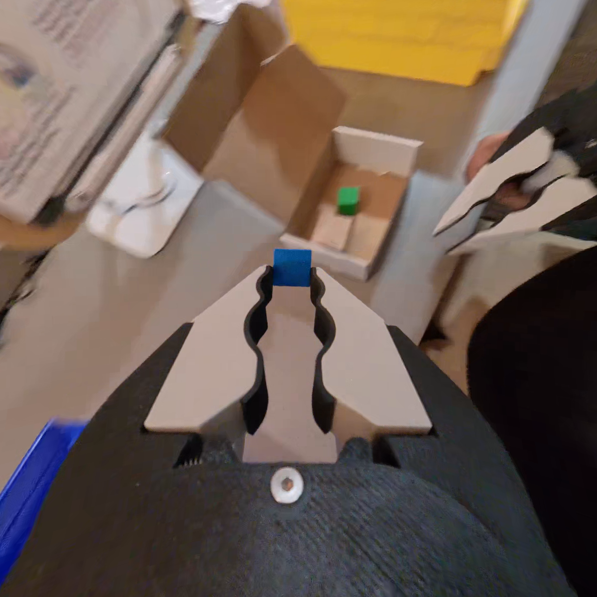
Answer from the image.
How much distance separates the camera from the blue cube seen at (291, 272) (cm)? Roughly is fine. 14 cm
how about the spot at pixel (48, 345), is it farther than 78 cm from the camera
(Y/N) N
How far away from the viewer does the spot at pixel (568, 507) sit (cm)? Roughly is fine. 24 cm
camera distance: the spot at pixel (252, 385) less than the spot at pixel (60, 276)? (Y/N) Y
